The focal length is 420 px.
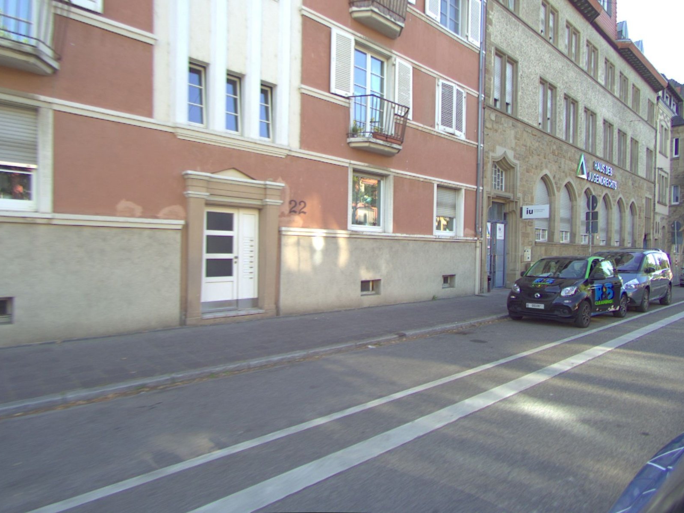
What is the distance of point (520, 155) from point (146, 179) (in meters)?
14.2

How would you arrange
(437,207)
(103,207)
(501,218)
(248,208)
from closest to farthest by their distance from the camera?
(103,207), (248,208), (437,207), (501,218)

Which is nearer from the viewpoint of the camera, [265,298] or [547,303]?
[265,298]

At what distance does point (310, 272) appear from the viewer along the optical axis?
970 centimetres

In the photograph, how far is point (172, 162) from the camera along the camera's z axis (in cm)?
750

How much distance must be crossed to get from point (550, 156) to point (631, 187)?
12052mm

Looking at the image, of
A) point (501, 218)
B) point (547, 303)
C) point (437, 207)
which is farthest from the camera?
point (501, 218)

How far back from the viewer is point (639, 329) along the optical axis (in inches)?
353

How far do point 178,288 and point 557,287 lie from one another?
7.94m

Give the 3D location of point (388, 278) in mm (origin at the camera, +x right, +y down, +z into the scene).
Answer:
(1259, 568, 11580)

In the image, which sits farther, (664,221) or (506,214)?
(664,221)

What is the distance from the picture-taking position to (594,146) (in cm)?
2293

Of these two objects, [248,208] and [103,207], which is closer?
[103,207]

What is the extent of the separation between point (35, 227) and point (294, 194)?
4925 millimetres

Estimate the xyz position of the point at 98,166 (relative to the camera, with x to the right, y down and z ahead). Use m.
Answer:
(-3.95, -1.41, 6.67)

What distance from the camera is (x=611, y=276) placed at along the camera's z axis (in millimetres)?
10128

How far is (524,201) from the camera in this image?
56.3 ft

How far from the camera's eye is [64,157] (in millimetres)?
6351

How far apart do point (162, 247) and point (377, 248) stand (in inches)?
222

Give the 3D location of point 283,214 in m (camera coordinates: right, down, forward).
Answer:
(-1.29, -0.88, 9.20)

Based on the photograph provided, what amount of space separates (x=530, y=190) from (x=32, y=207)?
1673 centimetres

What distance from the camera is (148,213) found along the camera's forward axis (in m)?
7.27

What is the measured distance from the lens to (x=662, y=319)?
10.4 meters
